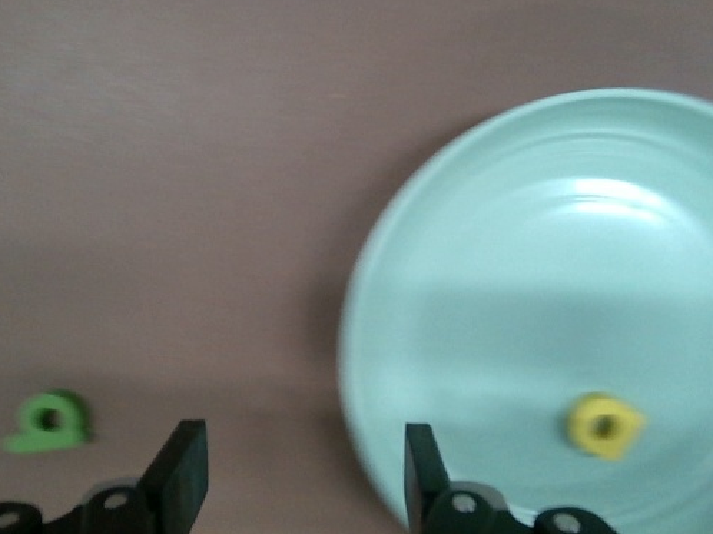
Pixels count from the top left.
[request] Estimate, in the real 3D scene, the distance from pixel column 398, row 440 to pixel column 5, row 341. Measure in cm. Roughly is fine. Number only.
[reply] 17
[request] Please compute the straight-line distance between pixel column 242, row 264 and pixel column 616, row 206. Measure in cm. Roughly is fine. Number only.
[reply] 15
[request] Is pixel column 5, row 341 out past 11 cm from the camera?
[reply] Yes.
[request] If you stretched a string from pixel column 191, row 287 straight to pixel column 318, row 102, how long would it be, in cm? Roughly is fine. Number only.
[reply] 9
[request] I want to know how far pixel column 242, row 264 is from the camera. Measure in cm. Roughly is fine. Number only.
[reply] 23
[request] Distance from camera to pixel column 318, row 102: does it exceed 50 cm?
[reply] No.
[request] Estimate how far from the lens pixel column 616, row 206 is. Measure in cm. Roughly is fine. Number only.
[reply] 22
